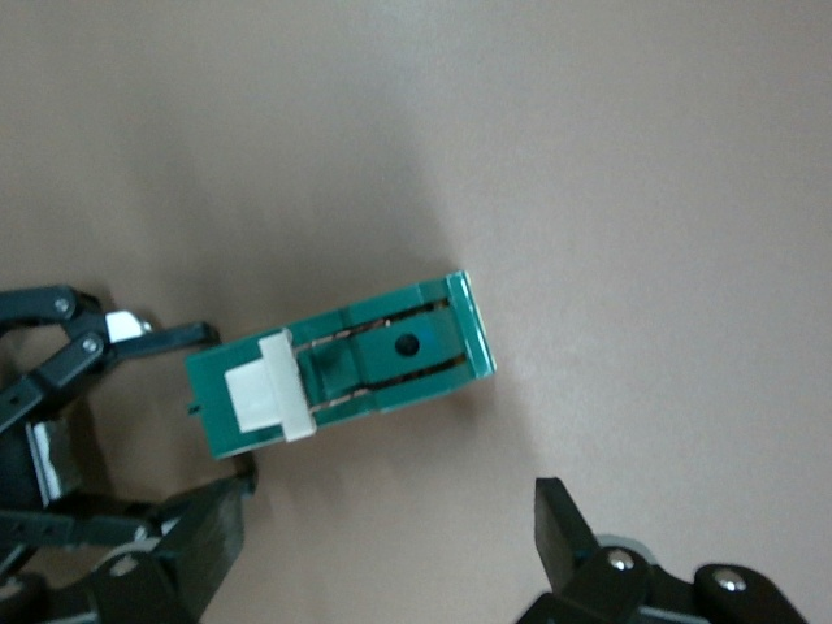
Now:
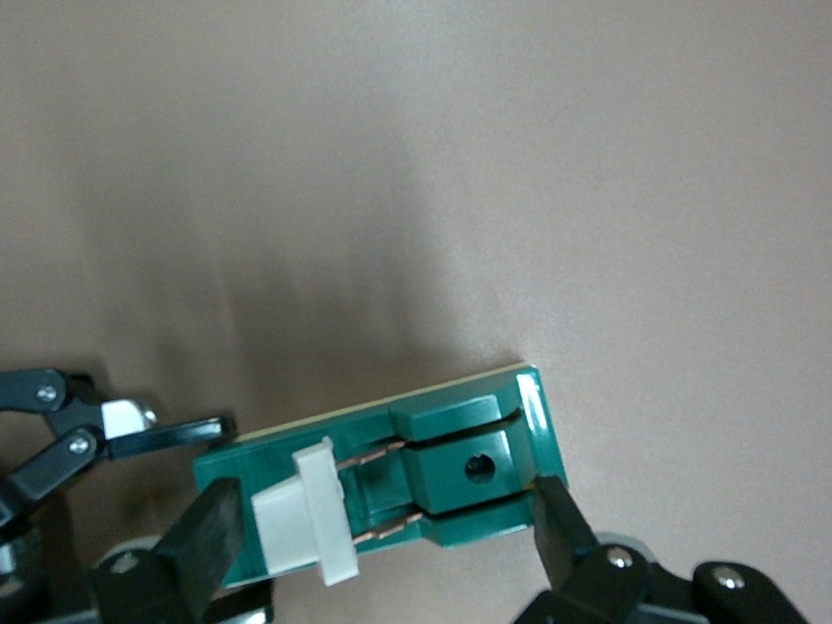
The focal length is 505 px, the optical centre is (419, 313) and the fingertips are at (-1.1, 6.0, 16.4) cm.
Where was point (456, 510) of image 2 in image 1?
[390, 380]
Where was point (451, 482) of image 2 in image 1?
[384, 358]
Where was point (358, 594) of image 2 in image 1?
[329, 471]
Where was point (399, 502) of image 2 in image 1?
[350, 383]
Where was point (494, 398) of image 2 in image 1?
[418, 286]
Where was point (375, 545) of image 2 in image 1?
[332, 418]
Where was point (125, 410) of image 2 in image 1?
[125, 320]
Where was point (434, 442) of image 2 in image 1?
[370, 326]
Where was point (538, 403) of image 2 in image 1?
[465, 298]
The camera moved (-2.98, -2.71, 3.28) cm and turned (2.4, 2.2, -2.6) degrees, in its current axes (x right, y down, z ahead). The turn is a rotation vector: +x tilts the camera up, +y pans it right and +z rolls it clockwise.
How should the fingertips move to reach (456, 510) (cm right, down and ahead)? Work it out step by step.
Same point in image 1: (390, 380)
Lens distortion: small
Without the rotation = (390, 380) rotated by (-2.4, -2.2, 2.6) degrees = (367, 400)
Disparity in y = 400 - 510 = -110 px
Pixels from centre = 400 - 313 = 87 px
Depth = (focal length × move down - pixels from centre × move ahead) / disparity = (505 × (-2.71) - 87 × 3.28) / (-110) = (-1368.55 - 285.36) / (-110) = -1653.91 / (-110) = 15.0 cm
Right of the camera = (x - centre x) × depth / focal length = (456 - 419) × 15.0 / 505 = 1.1 cm
Down from the camera = (y - centre y) × depth / focal length = (510 - 313) × 15.0 / 505 = 5.9 cm
Offset = (right, down, depth) - fingertips = (1.1, 5.9, 15.0) - (-1.1, 6.0, 16.4) = (2.2, -0.1, -1.4) cm
Between the fingers? maybe
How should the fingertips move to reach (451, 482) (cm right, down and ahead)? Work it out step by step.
Same point in image 1: (384, 358)
Lens distortion: small
Without the rotation = (384, 358) rotated by (-2.4, -2.2, 2.6) degrees = (362, 378)
Disparity in y = 378 - 482 = -104 px
Pixels from centre = 378 - 313 = 65 px
Depth = (focal length × move down - pixels from centre × move ahead) / disparity = (505 × (-2.71) - 65 × 3.28) / (-104) = (-1368.55 - 213.2) / (-104) = -1581.75 / (-104) = 15.2 cm
Right of the camera = (x - centre x) × depth / focal length = (451 - 419) × 15.2 / 505 = 1.0 cm
Down from the camera = (y - centre y) × depth / focal length = (482 - 313) × 15.2 / 505 = 5.1 cm
Offset = (right, down, depth) - fingertips = (1.0, 5.1, 15.2) - (-1.1, 6.0, 16.4) = (2.1, -0.9, -1.2) cm
Between the fingers? maybe
